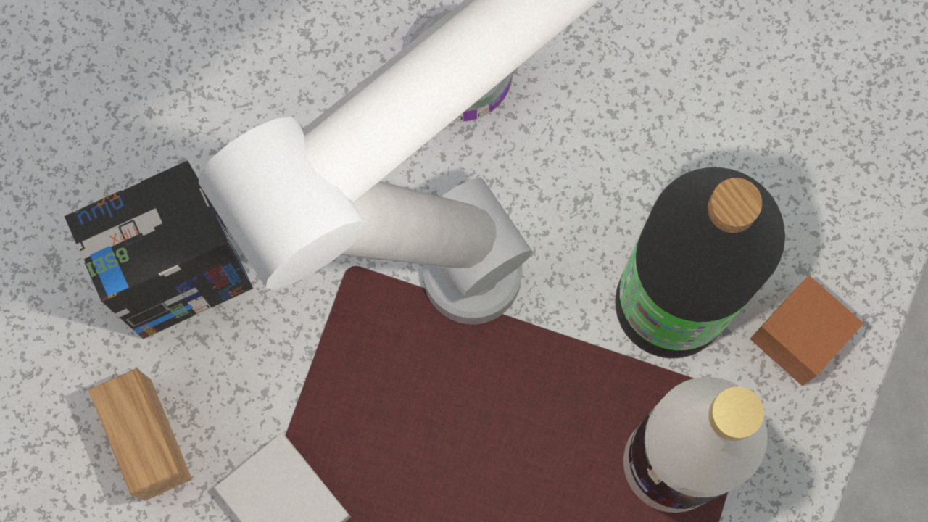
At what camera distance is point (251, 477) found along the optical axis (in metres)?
1.221

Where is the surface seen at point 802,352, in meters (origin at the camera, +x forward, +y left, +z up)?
(1.211, -0.251, -0.068)

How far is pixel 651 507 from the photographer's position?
1.239 m

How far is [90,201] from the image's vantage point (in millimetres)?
1292

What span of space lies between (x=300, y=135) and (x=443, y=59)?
0.081 m

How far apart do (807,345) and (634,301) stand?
0.143 metres

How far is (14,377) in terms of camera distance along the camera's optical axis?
49.65 inches

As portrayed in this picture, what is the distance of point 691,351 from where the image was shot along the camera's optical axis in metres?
1.243

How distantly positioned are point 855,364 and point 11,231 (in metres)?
0.668

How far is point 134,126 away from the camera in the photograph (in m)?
1.305

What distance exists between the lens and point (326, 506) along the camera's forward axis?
3.992ft

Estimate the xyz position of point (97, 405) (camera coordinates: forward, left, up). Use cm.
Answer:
(119.8, 26.9, -10.6)

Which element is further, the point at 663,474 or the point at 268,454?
the point at 268,454

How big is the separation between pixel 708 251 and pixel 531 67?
358 millimetres

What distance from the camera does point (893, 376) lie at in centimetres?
204.3

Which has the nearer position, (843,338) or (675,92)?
(843,338)
